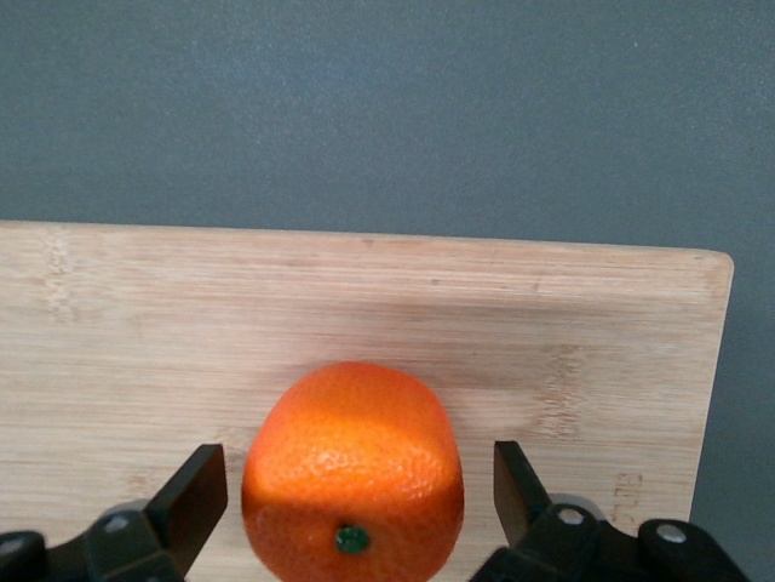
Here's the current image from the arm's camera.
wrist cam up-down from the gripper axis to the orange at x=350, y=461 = Up 24 mm.
